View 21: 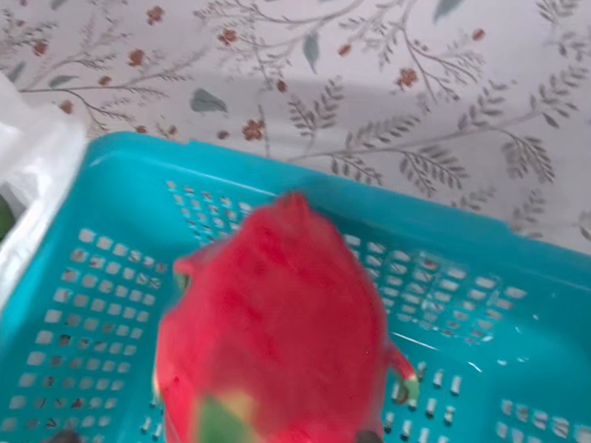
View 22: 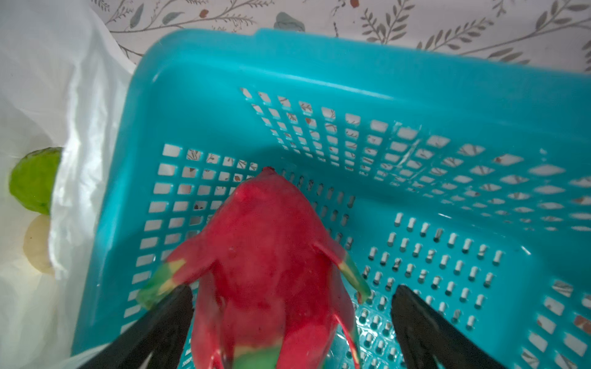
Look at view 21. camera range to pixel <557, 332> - 8.0 inches
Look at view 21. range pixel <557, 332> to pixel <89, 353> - 8.9 inches
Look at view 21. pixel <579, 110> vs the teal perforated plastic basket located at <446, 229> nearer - the teal perforated plastic basket located at <446, 229>
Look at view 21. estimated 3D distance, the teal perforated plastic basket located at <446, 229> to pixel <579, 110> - 6.6 inches
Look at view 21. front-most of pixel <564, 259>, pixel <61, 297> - pixel <564, 259>
